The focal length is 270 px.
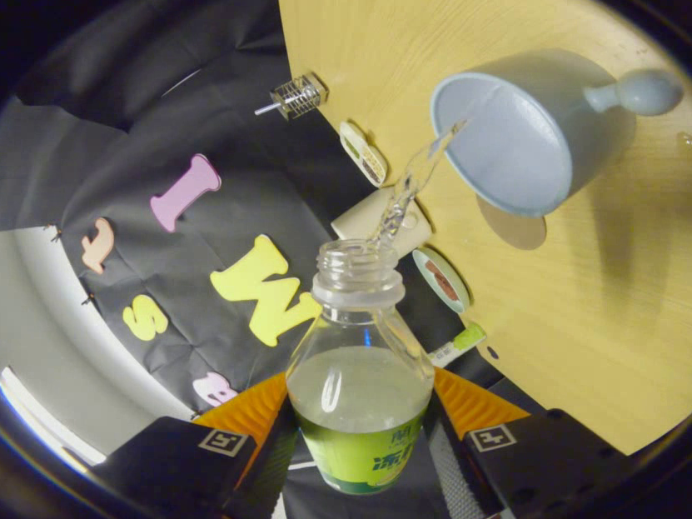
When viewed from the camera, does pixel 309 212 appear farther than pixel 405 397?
Yes

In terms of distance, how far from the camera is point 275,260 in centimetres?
79.6

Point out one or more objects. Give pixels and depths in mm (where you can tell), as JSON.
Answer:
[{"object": "tilted bottle", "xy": [360, 386], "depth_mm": 85}, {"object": "cup", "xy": [529, 132]}]

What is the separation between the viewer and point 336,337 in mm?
92

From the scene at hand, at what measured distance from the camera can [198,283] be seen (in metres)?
0.799

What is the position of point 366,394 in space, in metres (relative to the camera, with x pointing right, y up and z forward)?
(0.007, -0.055, 0.084)

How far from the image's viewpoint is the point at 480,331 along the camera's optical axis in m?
0.632

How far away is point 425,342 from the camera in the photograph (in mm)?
907

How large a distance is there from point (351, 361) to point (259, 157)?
2.635 feet

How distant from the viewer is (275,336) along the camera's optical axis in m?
0.865

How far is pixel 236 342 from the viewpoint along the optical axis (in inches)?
32.97

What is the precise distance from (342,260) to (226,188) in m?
0.801

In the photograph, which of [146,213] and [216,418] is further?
[146,213]

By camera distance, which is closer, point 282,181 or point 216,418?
point 216,418

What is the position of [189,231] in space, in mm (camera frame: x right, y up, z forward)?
(-515, 105, 768)

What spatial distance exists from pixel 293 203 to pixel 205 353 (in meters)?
0.687

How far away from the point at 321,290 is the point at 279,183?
0.740 metres

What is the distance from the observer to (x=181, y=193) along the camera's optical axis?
75.6 cm
